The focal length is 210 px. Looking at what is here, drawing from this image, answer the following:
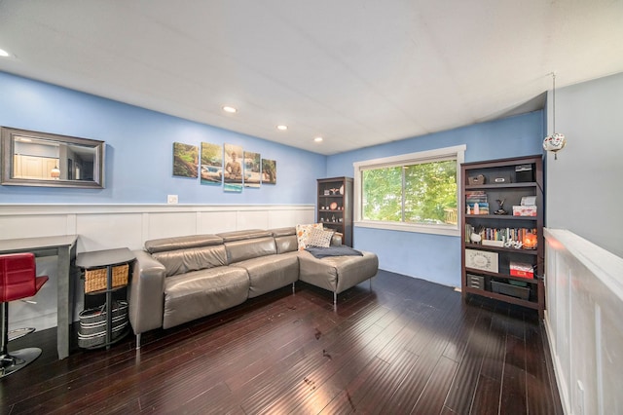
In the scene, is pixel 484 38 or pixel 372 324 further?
pixel 372 324

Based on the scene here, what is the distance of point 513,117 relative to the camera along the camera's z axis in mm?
2836

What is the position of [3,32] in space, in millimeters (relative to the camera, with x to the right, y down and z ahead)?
(-2206, -1251, 1520)

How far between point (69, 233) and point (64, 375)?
1.40m

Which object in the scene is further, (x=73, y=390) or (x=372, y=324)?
(x=372, y=324)

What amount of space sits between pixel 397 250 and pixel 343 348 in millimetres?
2488

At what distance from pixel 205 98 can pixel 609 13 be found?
130 inches

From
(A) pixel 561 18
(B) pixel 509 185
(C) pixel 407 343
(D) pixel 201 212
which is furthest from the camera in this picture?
(D) pixel 201 212

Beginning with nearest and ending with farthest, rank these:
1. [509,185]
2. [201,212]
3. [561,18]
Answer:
[561,18]
[509,185]
[201,212]

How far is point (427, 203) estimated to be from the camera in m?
3.70

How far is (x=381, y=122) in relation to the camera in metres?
3.11

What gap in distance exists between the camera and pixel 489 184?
2742 millimetres

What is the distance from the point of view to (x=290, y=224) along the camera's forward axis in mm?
4500

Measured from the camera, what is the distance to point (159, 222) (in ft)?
9.31

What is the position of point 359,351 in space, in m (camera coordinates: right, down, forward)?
(0.42, 1.27, 1.87)

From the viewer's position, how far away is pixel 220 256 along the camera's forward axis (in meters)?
2.96

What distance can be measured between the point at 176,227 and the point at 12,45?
2087 millimetres

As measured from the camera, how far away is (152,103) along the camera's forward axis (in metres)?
2.60

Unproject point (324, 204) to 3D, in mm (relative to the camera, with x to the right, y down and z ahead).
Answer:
(308, -80, 4977)

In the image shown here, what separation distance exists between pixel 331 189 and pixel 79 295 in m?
4.12

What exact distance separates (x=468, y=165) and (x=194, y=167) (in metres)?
3.89

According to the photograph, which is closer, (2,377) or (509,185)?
(2,377)

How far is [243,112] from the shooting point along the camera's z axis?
9.30 feet
